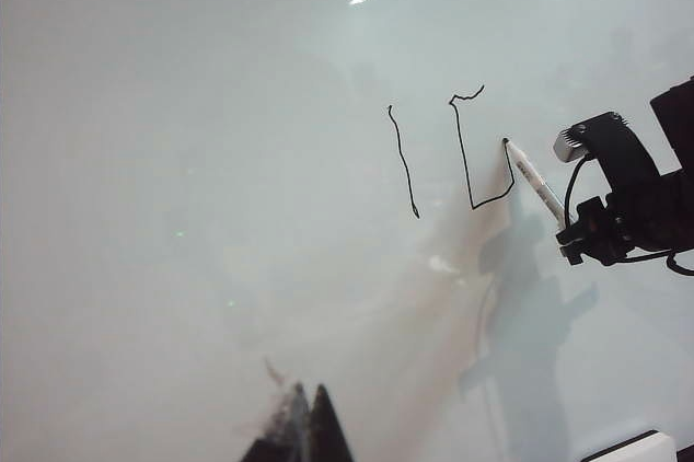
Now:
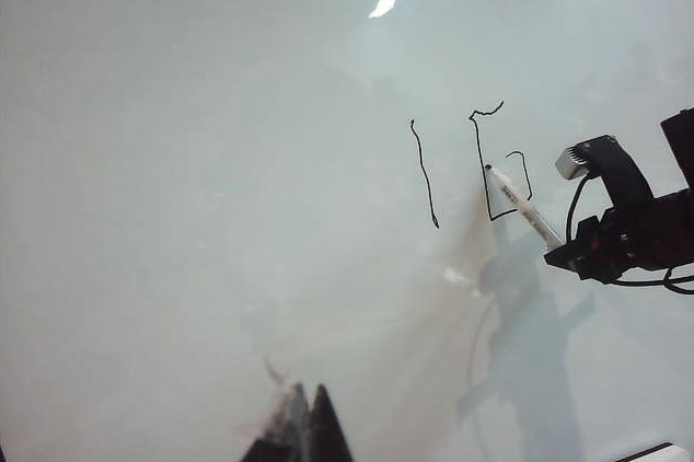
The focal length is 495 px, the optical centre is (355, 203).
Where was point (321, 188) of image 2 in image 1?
[296, 179]
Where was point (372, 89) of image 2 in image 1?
[348, 74]
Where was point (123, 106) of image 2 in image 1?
[83, 94]
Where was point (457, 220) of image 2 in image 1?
[438, 209]
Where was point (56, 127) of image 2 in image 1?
[12, 117]
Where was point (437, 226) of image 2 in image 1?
[417, 215]
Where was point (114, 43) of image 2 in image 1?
[72, 27]
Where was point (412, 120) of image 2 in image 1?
[389, 106]
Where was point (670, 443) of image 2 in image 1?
[655, 431]
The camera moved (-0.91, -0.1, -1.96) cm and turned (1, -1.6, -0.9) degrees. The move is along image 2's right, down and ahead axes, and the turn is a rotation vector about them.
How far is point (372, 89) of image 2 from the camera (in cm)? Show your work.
Same point in image 1: (348, 74)
Lens distortion: small
Without the rotation = (348, 74) rotated by (-1, 1.6, 0.9) degrees = (364, 83)
Parallax in x = 364 - 372 = -8 px, too small to triangulate
Depth by eye ≈ 54.6 cm
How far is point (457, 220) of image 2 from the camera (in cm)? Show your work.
Same point in image 1: (438, 209)
Lens distortion: small
Without the rotation = (438, 209) rotated by (-1, 1.6, 0.9) degrees = (452, 219)
Parallax in x = 452 - 457 = -5 px, too small to triangulate
Depth by eye ≈ 57.7 cm
